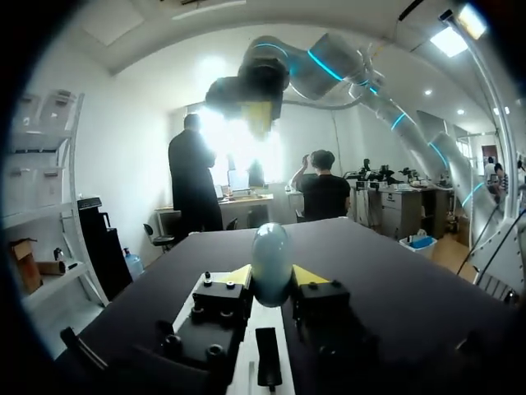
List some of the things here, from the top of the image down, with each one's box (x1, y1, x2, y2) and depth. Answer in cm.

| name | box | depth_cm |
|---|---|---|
| computer monitor | [228, 170, 250, 192] | 240.7 |
| gray cabinet | [381, 190, 422, 239] | 133.8 |
| white desk | [155, 193, 274, 235] | 229.0 |
| black office chair | [296, 209, 307, 223] | 177.4 |
| black office chair | [225, 217, 238, 230] | 164.2 |
| black office chair | [143, 224, 175, 253] | 159.8 |
| blue water bottle | [123, 248, 144, 281] | 119.4 |

